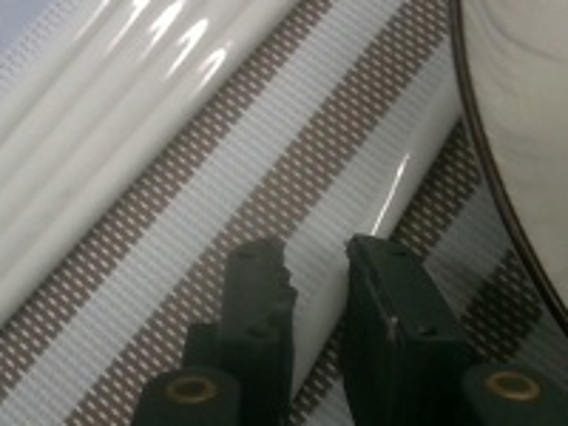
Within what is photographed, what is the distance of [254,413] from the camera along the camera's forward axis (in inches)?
2.81

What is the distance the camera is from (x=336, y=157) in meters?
0.12

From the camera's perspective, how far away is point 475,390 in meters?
0.07

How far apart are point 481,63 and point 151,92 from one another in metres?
0.06

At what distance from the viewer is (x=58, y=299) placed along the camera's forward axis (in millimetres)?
114

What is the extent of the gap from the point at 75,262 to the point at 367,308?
62 millimetres

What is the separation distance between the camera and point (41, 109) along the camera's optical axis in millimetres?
122

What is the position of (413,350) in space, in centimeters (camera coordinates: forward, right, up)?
(6.9, 1.4, -1.6)

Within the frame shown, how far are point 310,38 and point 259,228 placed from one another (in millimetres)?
41

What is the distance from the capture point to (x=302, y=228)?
118mm

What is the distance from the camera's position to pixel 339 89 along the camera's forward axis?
0.12m

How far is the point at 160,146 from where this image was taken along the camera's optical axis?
0.396ft

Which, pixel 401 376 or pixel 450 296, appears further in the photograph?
pixel 450 296

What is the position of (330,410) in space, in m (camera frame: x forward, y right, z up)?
(0.109, 0.008, -0.035)

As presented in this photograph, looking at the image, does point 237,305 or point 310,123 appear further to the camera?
point 310,123

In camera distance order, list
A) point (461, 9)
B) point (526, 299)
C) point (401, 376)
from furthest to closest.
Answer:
point (526, 299) > point (461, 9) > point (401, 376)

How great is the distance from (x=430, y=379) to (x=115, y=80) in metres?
0.09

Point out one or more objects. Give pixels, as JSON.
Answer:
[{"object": "white chopstick", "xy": [370, 222]}]
